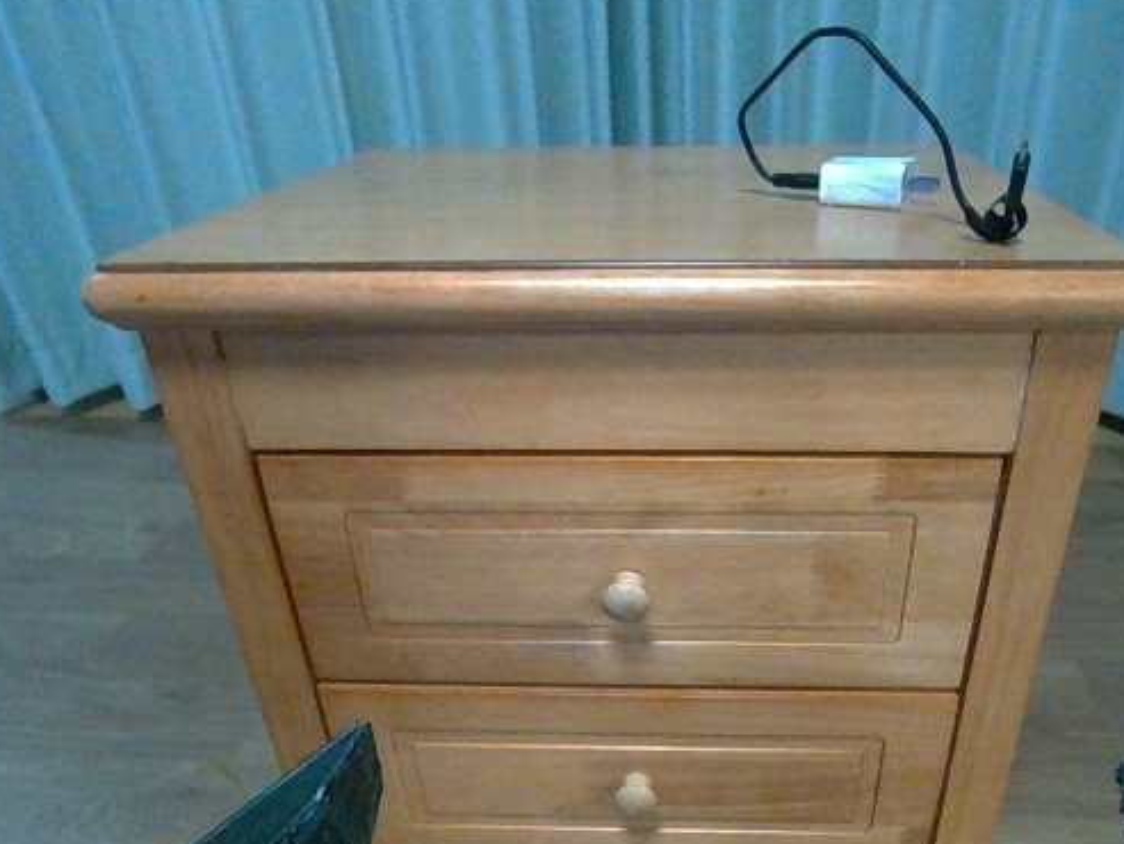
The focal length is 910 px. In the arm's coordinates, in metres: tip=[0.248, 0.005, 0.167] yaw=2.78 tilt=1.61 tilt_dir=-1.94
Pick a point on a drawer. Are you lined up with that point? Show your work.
Drawer: at (630, 569)
Where the gripper would land if lowered vertically: below the image
Gap right in the image: about -0.031 m
Gap up in the image: about 0.331 m
Image right, in the arm's axes = (cos(yaw), sin(yaw)) = (cos(2.78), sin(2.78)) = (-0.935, 0.354)
Image up, in the arm's axes = (-sin(yaw), cos(yaw)) = (-0.354, -0.935)
Move = gap right * image right + gap up * image up = -0.031 * (-0.935, 0.354) + 0.331 * (-0.354, -0.935) = (-0.088, -0.320) m
Goal = tip + move = (0.248, 0.005) + (-0.088, -0.320) = (0.160, -0.315) m
Distance to move = sqrt((-0.088)^2 + (-0.320)^2) = 0.332 m
Lined up (within 0.02 m)? 0.332 >= 0.02, so no
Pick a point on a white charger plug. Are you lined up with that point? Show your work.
White charger plug: at (869, 183)
Where the gripper would land if lowered vertically: below the image
Gap right in the image: about 0.099 m
Gap up in the image: about 0.427 m
Image right, in the arm's axes = (cos(yaw), sin(yaw)) = (cos(2.78), sin(2.78)) = (-0.935, 0.354)
Image up, in the arm's axes = (-sin(yaw), cos(yaw)) = (-0.354, -0.935)
Move = gap right * image right + gap up * image up = 0.099 * (-0.935, 0.354) + 0.427 * (-0.354, -0.935) = (-0.244, -0.364) m
Goal = tip + move = (0.248, 0.005) + (-0.244, -0.364) = (0.004, -0.359) m
Distance to move = sqrt((-0.244)^2 + (-0.364)^2) = 0.438 m
Lined up (within 0.02 m)? 0.438 >= 0.02, so no
